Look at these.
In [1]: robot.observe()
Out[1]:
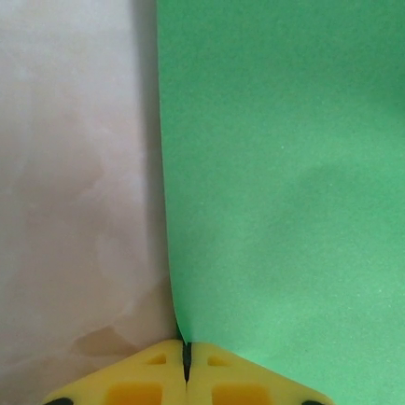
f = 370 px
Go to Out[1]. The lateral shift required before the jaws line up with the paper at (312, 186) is 3 cm to the right.
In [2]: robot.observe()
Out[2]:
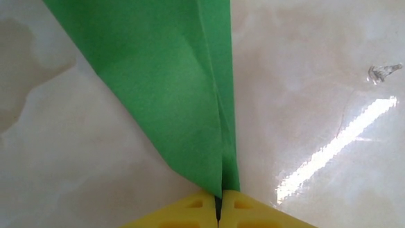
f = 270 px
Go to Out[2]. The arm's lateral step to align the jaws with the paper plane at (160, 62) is 2 cm to the left.
